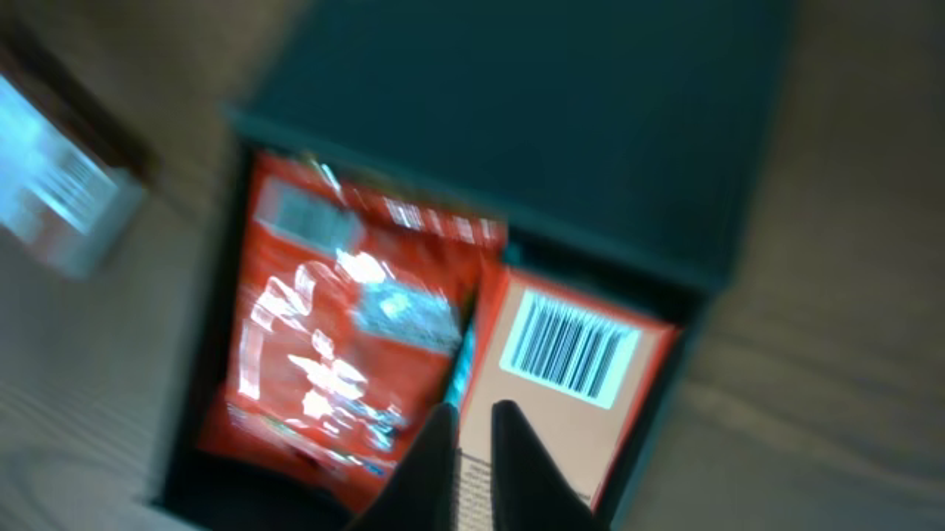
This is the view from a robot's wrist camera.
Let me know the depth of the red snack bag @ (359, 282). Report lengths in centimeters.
20.1 centimeters
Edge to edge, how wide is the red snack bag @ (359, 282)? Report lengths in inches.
3.9 inches
